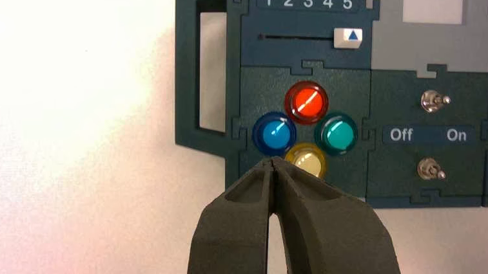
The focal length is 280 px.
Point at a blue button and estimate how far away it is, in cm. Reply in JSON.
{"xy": [274, 134], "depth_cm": 20.0}
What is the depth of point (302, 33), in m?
0.205
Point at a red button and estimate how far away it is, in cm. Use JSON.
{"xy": [306, 102], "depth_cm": 20.0}
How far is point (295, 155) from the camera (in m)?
0.206
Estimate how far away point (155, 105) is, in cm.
28.4
